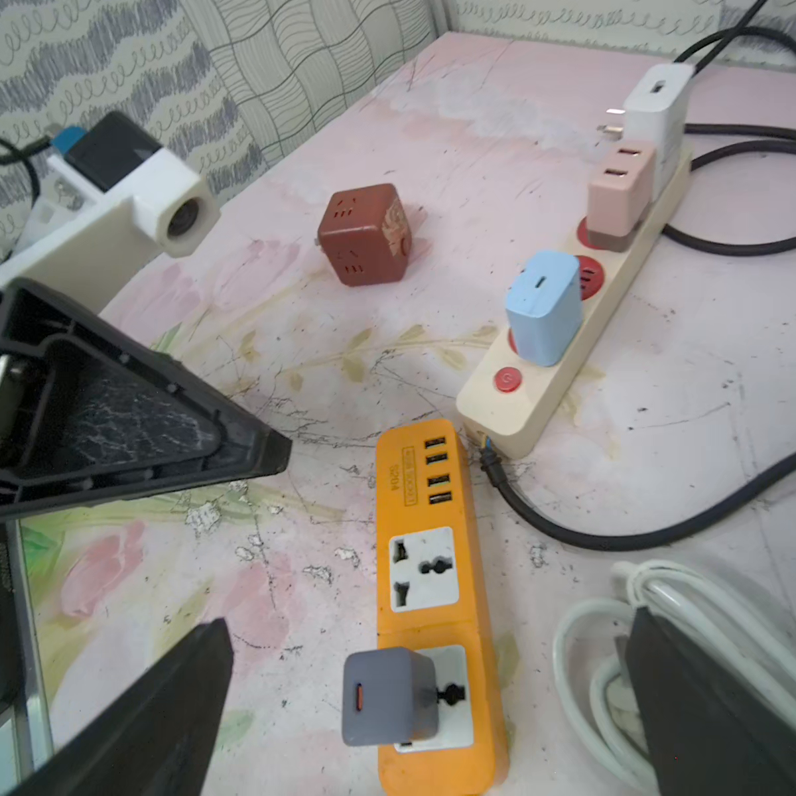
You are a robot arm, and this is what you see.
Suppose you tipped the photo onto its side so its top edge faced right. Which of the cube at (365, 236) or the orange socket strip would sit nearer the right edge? The cube
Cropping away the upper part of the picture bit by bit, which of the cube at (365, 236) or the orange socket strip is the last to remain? The orange socket strip
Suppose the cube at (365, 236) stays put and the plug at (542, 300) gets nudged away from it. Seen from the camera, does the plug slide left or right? Right
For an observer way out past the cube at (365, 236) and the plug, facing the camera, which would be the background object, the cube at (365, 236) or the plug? The plug
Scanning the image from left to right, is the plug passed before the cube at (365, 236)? No
